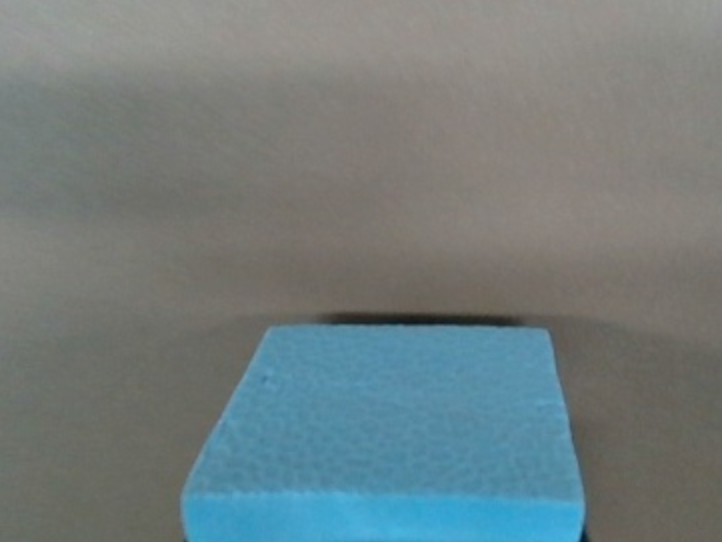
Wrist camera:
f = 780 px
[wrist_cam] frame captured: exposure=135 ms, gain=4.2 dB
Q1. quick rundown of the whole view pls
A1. A light blue, foam-like block with a pebbled texture sticks into the frame from the bottom centre. Everything else is a plain, blurry brownish-grey surface with soft shadows, plus a dark strip just past the block's far edge.

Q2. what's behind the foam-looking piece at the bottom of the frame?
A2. A plain brownish-grey surface is behind it.

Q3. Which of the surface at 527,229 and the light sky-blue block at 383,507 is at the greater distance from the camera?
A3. I think the surface at 527,229.

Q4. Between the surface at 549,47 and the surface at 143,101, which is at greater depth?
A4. The surface at 143,101 is the more distant one.

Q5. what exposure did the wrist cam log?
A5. 135 ms

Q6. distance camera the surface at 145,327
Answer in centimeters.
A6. That's 17.9 cm.

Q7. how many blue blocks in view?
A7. Just one

